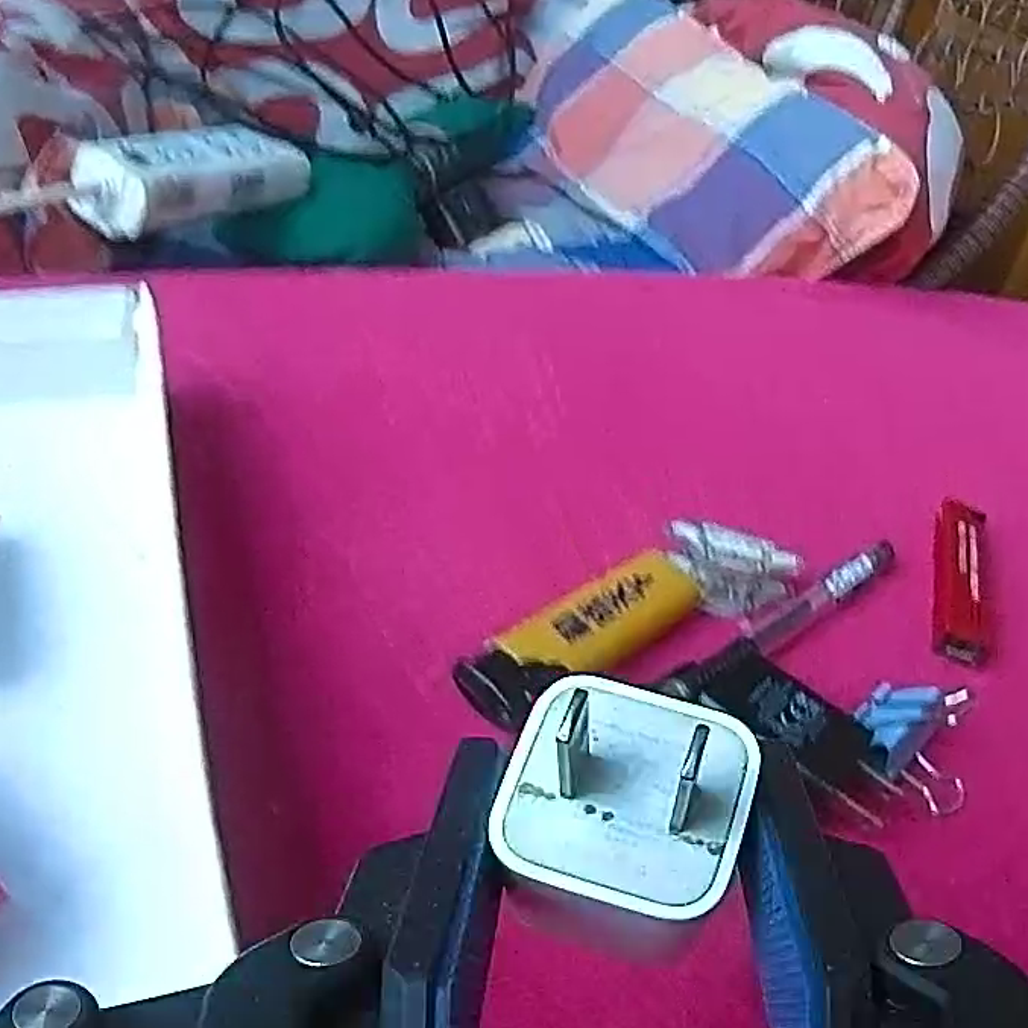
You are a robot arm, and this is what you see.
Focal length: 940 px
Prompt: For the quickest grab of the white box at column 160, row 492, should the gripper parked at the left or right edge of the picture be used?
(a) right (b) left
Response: b

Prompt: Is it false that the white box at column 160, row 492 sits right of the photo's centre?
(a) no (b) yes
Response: b

